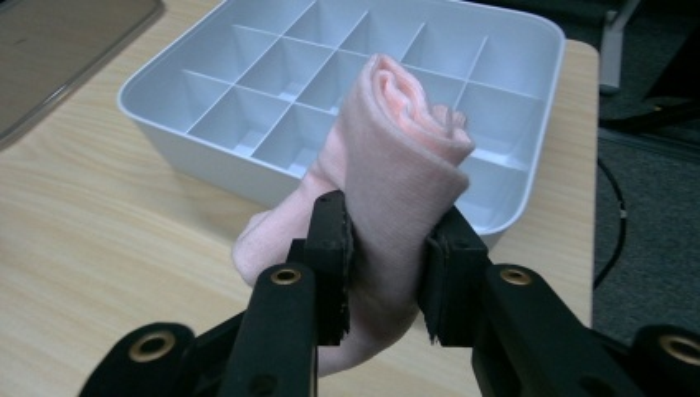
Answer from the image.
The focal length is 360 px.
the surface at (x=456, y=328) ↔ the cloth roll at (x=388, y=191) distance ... 3.3 cm
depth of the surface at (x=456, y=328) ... 7.8 cm
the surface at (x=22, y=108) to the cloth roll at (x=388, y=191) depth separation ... 31.0 cm
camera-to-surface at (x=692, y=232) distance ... 91.4 cm
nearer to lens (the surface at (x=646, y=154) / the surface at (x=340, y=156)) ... The surface at (x=340, y=156)
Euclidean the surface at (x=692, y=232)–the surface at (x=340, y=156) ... 120.8 cm
